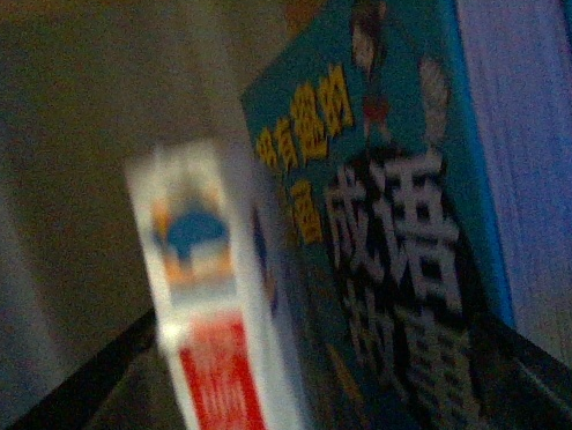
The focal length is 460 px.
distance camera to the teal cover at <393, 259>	13.8 cm
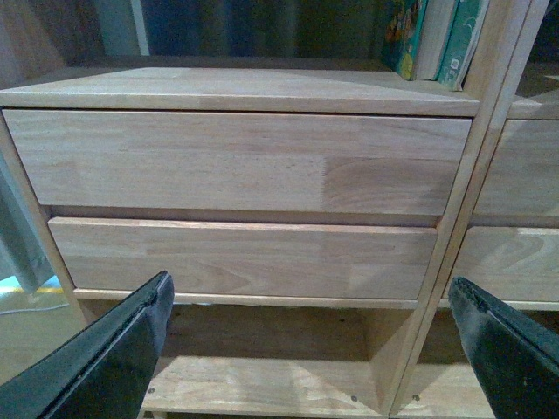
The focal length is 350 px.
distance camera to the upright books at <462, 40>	40.3 cm
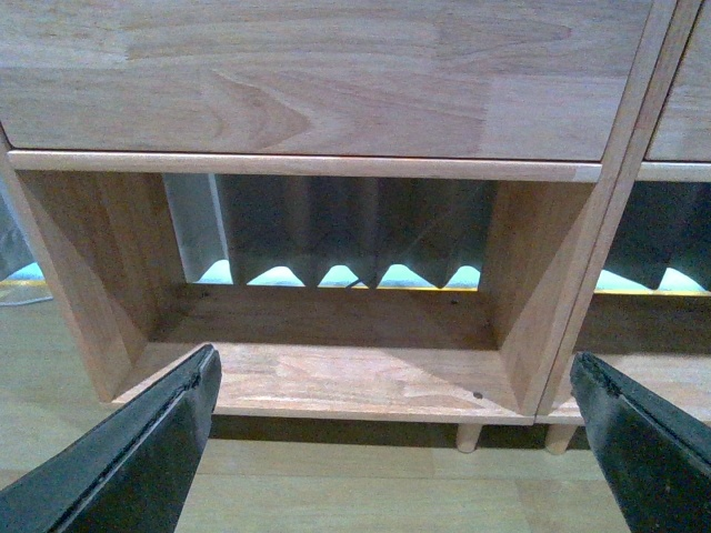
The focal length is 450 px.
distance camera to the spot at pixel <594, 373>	9.4 cm
